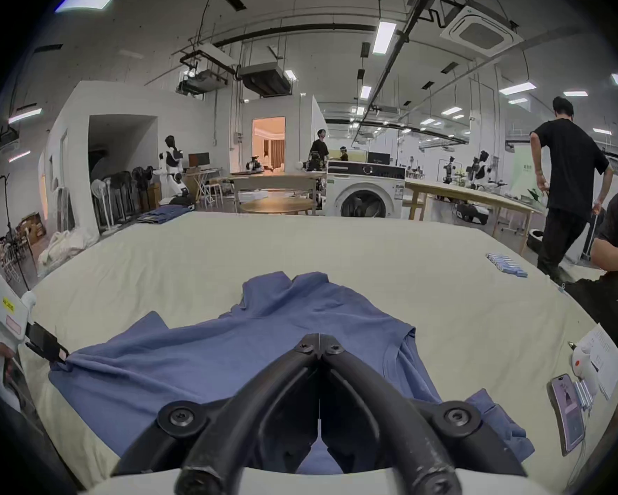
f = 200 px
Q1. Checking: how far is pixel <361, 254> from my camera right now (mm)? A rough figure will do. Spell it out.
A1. Five hundred sixty-five millimetres.

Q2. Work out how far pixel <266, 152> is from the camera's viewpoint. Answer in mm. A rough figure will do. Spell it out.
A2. Six thousand two hundred fifty-nine millimetres.

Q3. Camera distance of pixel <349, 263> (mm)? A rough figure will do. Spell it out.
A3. Five hundred twelve millimetres.

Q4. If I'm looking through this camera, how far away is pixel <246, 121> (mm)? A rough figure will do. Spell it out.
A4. Five thousand four hundred seventy-five millimetres.

